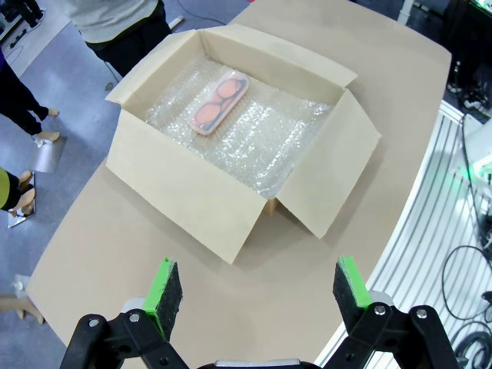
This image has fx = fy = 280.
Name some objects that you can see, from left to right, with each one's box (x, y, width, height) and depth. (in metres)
- open cardboard box: [107, 25, 273, 238], 0.448 m
- bubble wrap: [146, 56, 186, 143], 0.543 m

